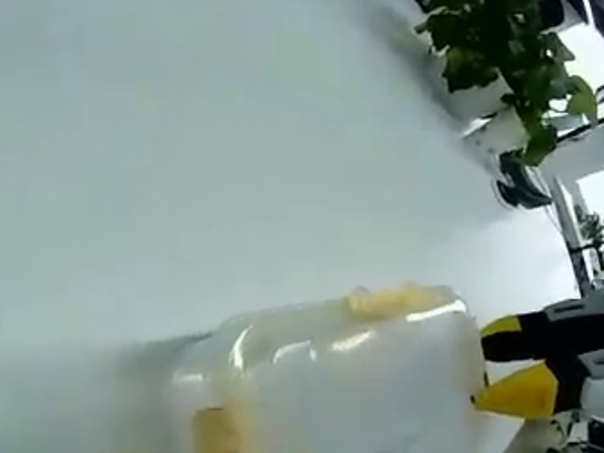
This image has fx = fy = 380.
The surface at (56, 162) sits 16 cm from the camera.
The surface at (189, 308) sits 17 cm from the camera.
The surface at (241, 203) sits 22 cm from the camera.
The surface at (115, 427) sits 13 cm from the camera.
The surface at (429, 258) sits 35 cm from the camera.
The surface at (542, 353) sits 22 cm from the camera.
